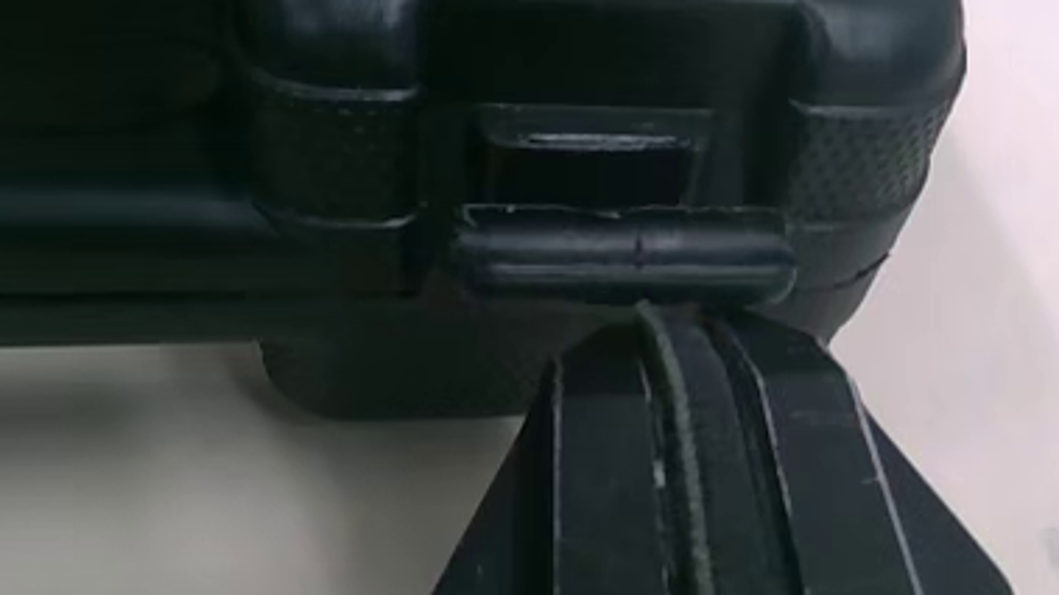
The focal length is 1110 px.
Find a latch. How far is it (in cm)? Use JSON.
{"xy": [627, 241], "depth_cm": 8.8}
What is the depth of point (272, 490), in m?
0.113
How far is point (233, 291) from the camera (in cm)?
9.1
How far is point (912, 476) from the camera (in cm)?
6.9
